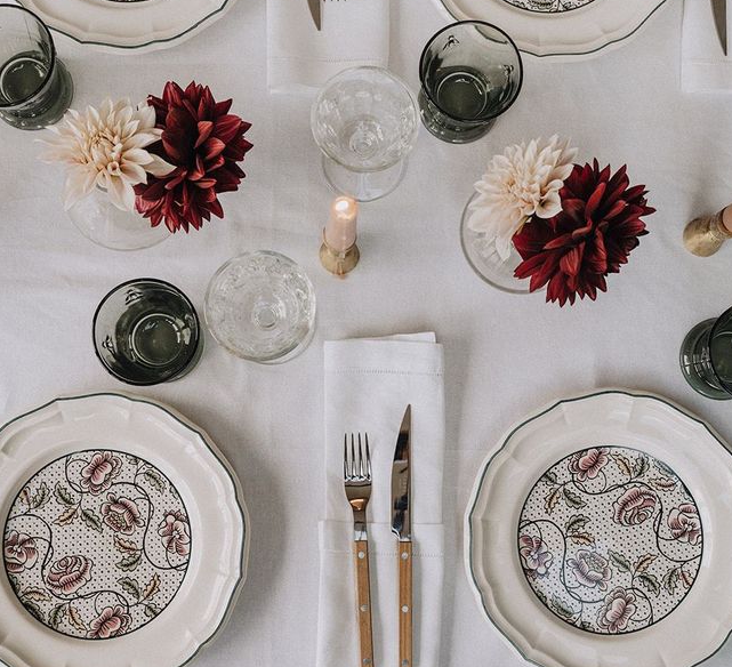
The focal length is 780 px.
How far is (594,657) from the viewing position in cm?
92

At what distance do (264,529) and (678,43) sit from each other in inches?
31.3

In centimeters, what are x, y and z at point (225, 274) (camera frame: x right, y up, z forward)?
(-17, 7, 93)

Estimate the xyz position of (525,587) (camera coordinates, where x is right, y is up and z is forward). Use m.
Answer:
(0.19, -0.30, 0.93)

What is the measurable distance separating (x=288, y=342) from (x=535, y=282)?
29 centimetres

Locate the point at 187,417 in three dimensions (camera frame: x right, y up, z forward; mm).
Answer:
(-211, -99, 926)

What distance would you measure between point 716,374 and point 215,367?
0.59m

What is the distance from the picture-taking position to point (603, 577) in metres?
0.93

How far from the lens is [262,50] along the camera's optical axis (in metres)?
0.97

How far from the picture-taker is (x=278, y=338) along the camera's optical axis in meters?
0.93

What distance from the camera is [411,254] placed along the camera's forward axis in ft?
3.15

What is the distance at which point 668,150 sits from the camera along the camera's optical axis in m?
0.98

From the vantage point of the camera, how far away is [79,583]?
2.93ft

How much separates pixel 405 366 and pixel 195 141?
1.17 ft

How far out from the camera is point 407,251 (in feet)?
3.15

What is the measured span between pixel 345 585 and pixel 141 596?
0.23 meters

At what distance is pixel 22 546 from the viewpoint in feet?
2.92

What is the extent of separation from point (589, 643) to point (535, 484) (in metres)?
0.19
